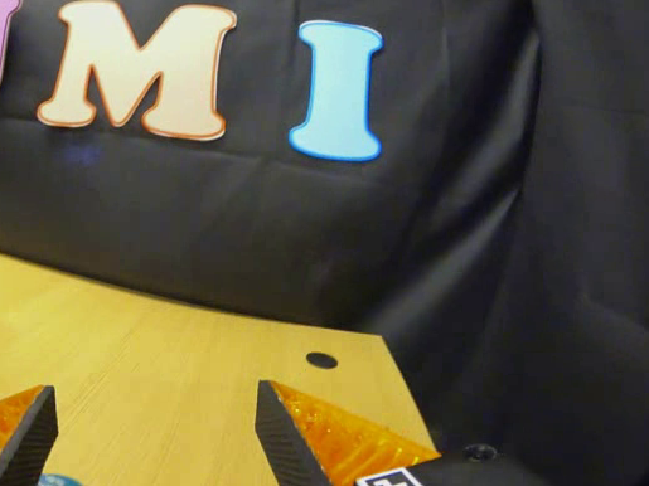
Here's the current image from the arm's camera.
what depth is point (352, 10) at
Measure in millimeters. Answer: 734 millimeters
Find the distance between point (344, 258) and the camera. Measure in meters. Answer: 0.826 meters
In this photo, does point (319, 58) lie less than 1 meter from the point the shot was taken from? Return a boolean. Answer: true
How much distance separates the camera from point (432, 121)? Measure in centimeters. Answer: 80.1 centimeters
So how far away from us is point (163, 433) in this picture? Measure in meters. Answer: 0.403 meters
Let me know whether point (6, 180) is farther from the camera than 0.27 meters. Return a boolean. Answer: true
